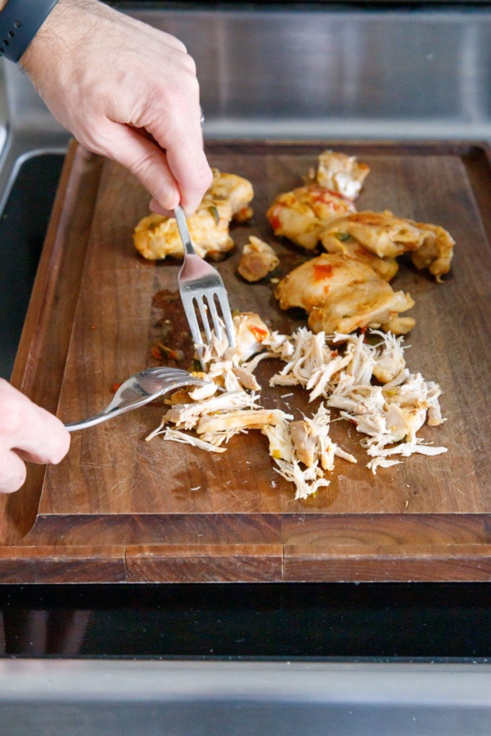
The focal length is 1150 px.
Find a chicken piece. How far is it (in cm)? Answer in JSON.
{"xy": [342, 294], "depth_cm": 66.4}
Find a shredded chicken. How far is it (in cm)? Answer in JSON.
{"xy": [326, 379], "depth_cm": 61.8}
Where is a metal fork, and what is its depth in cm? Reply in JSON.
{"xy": [200, 292], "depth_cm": 64.7}
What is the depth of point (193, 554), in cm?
54.6
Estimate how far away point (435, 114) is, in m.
0.85
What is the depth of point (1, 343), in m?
0.66
